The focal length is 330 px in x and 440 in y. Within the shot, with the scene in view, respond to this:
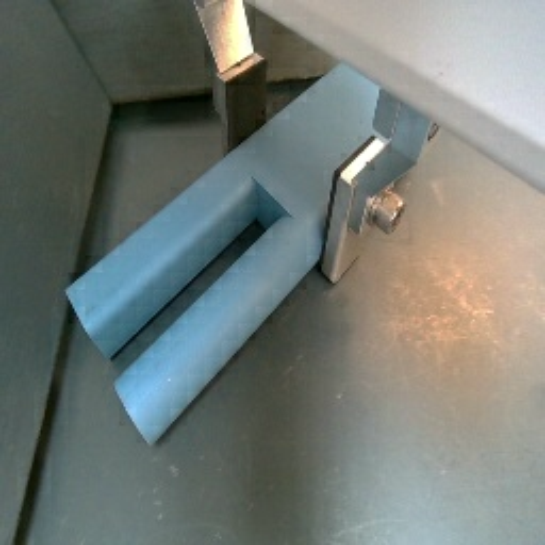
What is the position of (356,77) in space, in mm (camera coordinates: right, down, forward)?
(48, -79, 178)

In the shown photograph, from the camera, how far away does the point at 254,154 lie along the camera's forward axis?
15.4 centimetres

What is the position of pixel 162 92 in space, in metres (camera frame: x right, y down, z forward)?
(-0.057, -0.075, 0.183)

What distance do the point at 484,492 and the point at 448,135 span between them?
132 mm

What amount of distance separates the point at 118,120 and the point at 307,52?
110 mm

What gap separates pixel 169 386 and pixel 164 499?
0.026 m

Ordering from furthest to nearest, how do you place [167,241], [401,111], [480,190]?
[480,190] → [167,241] → [401,111]

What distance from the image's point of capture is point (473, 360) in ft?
0.397

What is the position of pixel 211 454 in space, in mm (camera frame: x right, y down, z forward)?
(-18, 45, 111)

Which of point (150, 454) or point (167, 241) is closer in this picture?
point (150, 454)

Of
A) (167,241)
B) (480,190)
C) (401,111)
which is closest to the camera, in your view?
(401,111)

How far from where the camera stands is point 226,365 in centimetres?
12.4

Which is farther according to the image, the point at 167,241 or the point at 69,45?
the point at 69,45

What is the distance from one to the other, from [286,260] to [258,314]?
1.9 cm

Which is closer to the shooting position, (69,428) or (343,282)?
(69,428)

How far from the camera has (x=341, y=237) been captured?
12.7 centimetres

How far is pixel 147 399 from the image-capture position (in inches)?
4.40

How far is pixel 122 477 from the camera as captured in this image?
0.108 meters

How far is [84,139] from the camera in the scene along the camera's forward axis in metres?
0.161

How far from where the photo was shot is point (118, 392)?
0.113 m

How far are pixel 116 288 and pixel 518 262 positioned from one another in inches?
6.41

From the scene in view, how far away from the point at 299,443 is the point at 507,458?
0.067 m

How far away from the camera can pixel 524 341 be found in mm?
124
